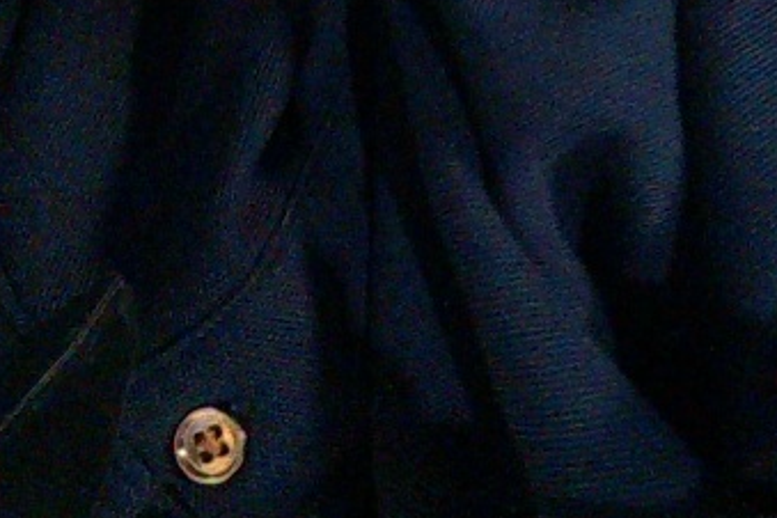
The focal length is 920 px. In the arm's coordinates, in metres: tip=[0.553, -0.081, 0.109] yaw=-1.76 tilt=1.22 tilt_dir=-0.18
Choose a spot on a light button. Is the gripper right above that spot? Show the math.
Light button: pixel (212, 443)
Where the gripper would land: (502, 336)
Gap right in the image ~ -0.035 m
Gap up in the image ~ -0.007 m
Image right, in the arm's axes = (cos(yaw), sin(yaw)) = (cos(-1.76), sin(-1.76)) = (-0.188, -0.982)
Image up, in the arm's axes = (-sin(yaw), cos(yaw)) = (0.982, -0.188)
Move = gap right * image right + gap up * image up = -0.035 * (-0.188, -0.982) + (-0.007) * (0.982, -0.188) = (0.000, 0.036) m
Goal = tip + move = (0.553, -0.081) + (0.000, 0.036) = (0.553, -0.045) m
Length of the move = sqrt(0.000**2 + 0.036**2) = 0.036 m
Lined up (within 0.02 m)? 0.036 >= 0.02, so no
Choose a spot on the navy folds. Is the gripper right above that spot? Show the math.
Navy folds: pixel (599, 88)
Where the gripper would land: (502, 336)
Gap right in the image ~ 0.011 m
Gap up in the image ~ 0.026 m
Image right, in the arm's axes = (cos(yaw), sin(yaw)) = (cos(-1.76), sin(-1.76)) = (-0.188, -0.982)
Image up, in the arm's axes = (-sin(yaw), cos(yaw)) = (0.982, -0.188)
Move = gap right * image right + gap up * image up = 0.011 * (-0.188, -0.982) + 0.026 * (0.982, -0.188) = (0.023, -0.016) m
Goal = tip + move = (0.553, -0.081) + (0.023, -0.016) = (0.576, -0.097) m
Length of the move = sqrt(0.023**2 + (-0.016)**2) = 0.028 m
Lined up (within 0.02 m)? 0.028 >= 0.02, so no
